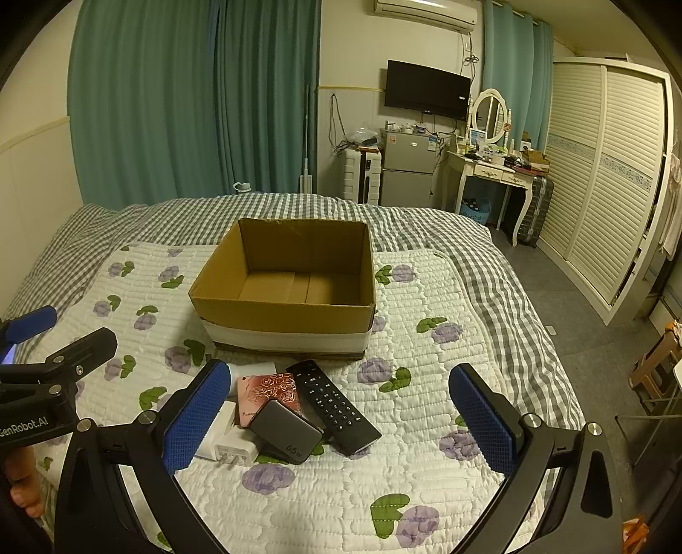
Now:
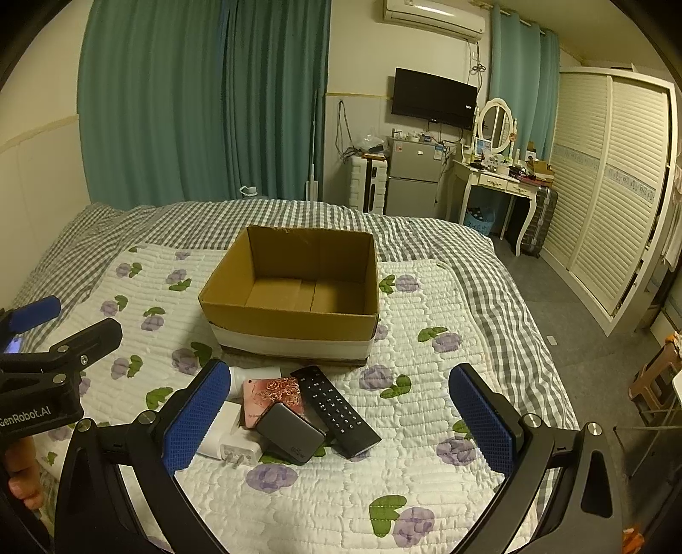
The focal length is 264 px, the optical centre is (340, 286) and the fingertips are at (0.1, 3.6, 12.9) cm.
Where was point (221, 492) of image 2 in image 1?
[217, 494]
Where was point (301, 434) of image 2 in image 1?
[298, 432]
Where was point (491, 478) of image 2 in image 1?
[496, 473]
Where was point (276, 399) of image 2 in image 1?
[271, 395]
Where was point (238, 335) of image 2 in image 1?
[230, 331]
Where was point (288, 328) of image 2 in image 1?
[281, 322]
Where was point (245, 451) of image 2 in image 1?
[240, 451]
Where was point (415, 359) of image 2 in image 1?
[414, 351]
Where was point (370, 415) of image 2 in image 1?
[369, 410]
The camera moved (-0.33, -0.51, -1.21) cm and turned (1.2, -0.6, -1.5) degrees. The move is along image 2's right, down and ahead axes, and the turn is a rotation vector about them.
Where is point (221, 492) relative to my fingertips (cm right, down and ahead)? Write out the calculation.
Match in image 1: (217, 494)
Lens distortion: too large to triangulate
Depth by eye: about 17.1 cm
Right of the camera: about -11.2 cm
Down from the camera: about 19.4 cm
From the fingertips = (right, down, depth) - fingertips = (-11.2, 19.4, 17.1) - (0.1, 3.6, 12.9) = (-11.3, 15.8, 4.2) cm
Between the fingers? no
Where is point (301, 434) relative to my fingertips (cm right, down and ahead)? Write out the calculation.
Match in image 1: (298, 432)
Lens distortion: too large to triangulate
Depth by eye: about 23.2 cm
Right of the camera: about -3.9 cm
Down from the camera: about 14.8 cm
From the fingertips = (right, down, depth) - fingertips = (-3.9, 14.8, 23.2) - (0.1, 3.6, 12.9) = (-4.0, 11.2, 10.3) cm
Between the fingers? no
